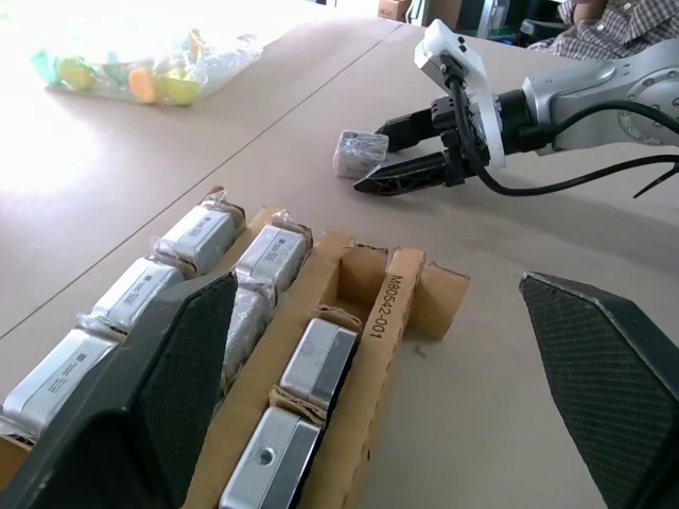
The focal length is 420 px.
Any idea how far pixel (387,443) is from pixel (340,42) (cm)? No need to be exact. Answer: About 53 cm
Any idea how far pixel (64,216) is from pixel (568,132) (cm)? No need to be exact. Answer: About 35 cm
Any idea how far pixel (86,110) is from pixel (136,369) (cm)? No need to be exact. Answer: About 43 cm
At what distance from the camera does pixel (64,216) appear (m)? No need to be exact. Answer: About 0.29 m
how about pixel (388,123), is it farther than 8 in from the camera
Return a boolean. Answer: True
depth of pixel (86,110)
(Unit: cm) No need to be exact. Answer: About 40 cm
